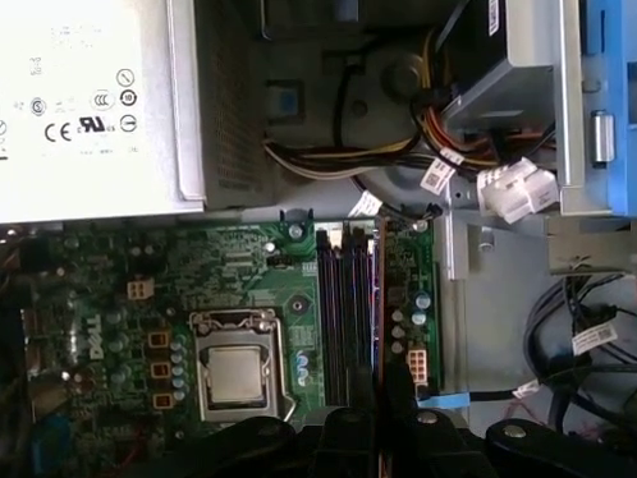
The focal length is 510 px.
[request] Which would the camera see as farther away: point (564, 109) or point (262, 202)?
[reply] I'd go with point (262, 202).
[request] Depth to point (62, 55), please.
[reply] It's about 15.1 cm away.
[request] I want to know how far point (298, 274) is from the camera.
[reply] 29.8 cm.
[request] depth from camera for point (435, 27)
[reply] About 26.3 cm from the camera.
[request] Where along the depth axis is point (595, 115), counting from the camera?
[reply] The camera is 14.1 cm from point (595, 115).
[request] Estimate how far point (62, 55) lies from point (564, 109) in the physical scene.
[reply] Close to 14.8 cm.
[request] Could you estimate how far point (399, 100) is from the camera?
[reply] The depth is 29.7 cm.
